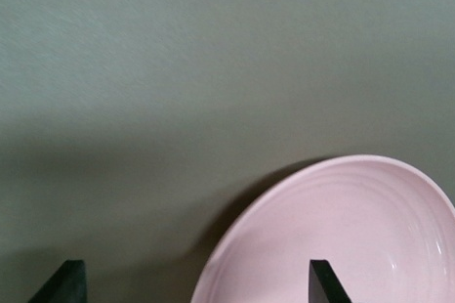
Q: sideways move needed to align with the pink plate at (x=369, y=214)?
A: right: 0.103 m
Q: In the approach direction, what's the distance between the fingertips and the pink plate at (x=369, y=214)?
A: 0.072 m
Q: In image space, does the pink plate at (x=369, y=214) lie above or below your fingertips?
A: above
